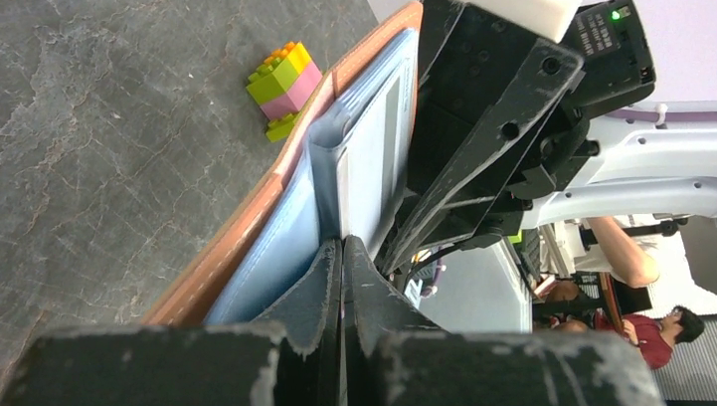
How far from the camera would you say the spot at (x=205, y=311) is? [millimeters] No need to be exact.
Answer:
89 mm
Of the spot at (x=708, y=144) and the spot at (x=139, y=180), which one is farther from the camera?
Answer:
The spot at (x=708, y=144)
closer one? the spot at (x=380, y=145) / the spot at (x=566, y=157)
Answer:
The spot at (x=380, y=145)
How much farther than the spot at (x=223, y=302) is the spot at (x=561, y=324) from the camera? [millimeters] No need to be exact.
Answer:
2913 mm
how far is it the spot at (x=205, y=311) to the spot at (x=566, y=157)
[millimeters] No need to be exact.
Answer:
299 mm
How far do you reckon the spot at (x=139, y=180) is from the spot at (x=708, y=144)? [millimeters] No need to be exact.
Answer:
407 mm
